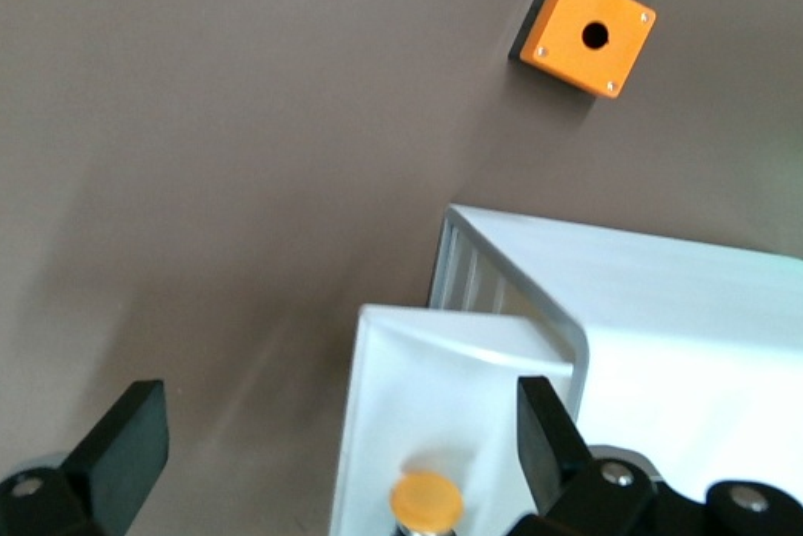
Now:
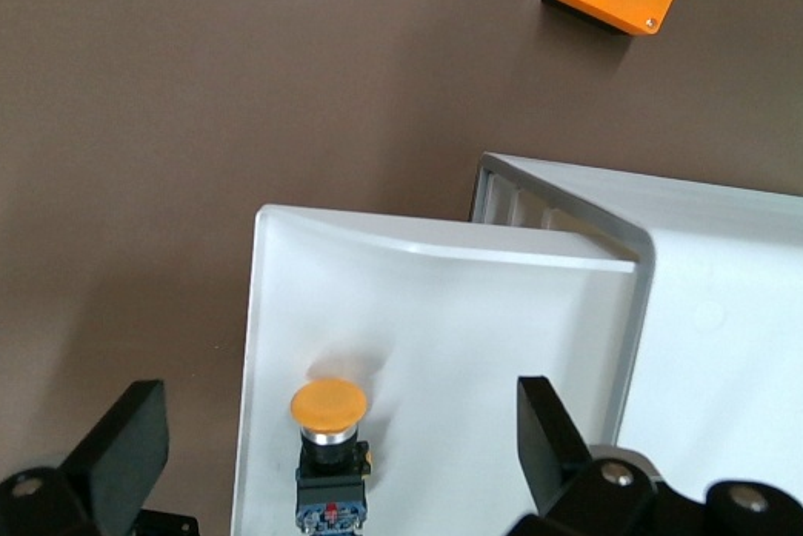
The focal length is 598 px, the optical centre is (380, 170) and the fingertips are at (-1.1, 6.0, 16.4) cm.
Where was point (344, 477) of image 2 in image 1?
out of view
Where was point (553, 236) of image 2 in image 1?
[497, 324]
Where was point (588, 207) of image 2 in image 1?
[535, 290]
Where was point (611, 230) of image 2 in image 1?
[554, 318]
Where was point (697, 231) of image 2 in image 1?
[633, 326]
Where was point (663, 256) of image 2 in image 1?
[598, 358]
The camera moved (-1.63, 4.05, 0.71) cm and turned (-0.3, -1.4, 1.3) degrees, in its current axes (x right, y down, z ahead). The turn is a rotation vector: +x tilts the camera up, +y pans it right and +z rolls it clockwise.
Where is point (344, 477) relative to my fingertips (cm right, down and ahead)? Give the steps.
In image 1: out of view, so can't triangulate
Depth by eye ≈ 29.6 cm
Right of the camera ≈ -1.8 cm
Down from the camera ≈ 15.4 cm
Offset = (right, down, depth) − fingertips = (-1.8, 15.4, 29.6) − (-1.1, 6.0, 16.4) = (-0.7, 9.4, 13.2) cm
Between the fingers? no
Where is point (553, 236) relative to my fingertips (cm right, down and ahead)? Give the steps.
In image 1: (497, 324)
Lens distortion: small
Corrected for the turn = (497, 324) rotated by (0.3, 1.4, -1.3) degrees = (516, 319)
Shift in y = 319 − 236 = 83 px
Pixels from centre = 319 − 170 = 149 px
Depth = (focal length × move down − pixels from centre × move ahead) ÷ shift = (598 × 4.05 − 149 × 0.71) ÷ 83 = (2421.9 − 105.79) ÷ 83 = 2316.11 ÷ 83 = 27.9 cm
Right of the camera = (x − centre x) × depth ÷ focal length = (553 − 380) × 27.9 ÷ 598 = 8.1 cm
Down from the camera = (y − centre y) × depth ÷ focal length = (236 − 170) × 27.9 ÷ 598 = 3.1 cm
Offset = (right, down, depth) − fingertips = (8.1, 3.1, 27.9) − (-1.1, 6.0, 16.4) = (9.2, -2.9, 11.5) cm
Between the fingers? no
